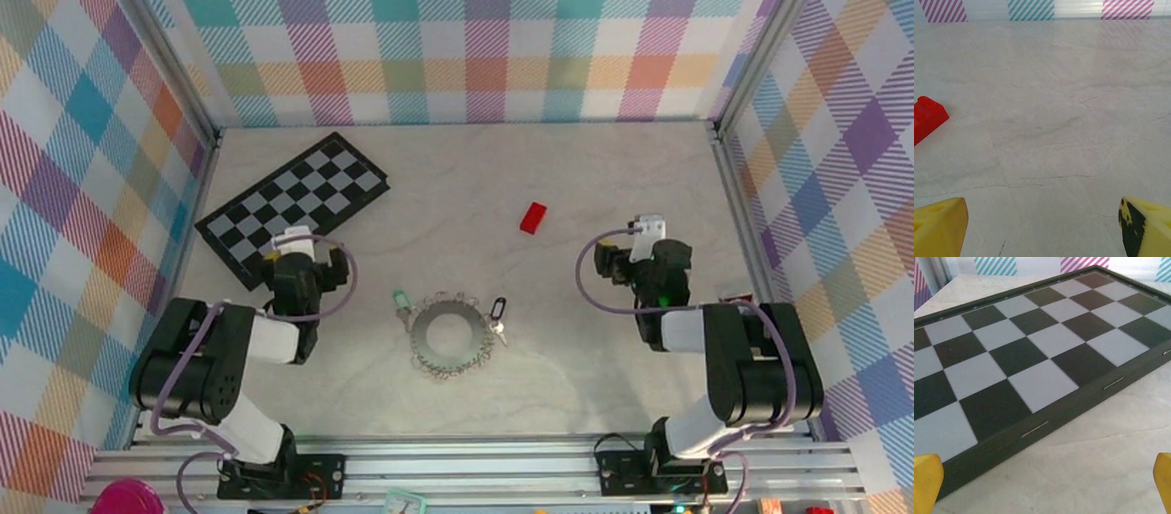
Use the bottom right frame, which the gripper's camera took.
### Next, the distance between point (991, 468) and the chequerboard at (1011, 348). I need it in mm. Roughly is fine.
102 mm

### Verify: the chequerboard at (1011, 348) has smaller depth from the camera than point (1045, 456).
No

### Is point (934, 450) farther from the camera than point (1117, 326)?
No

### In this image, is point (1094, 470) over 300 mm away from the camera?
No

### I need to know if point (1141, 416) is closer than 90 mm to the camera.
No

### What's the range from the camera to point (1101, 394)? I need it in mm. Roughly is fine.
179 mm

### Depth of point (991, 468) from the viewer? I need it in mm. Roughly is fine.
156 mm

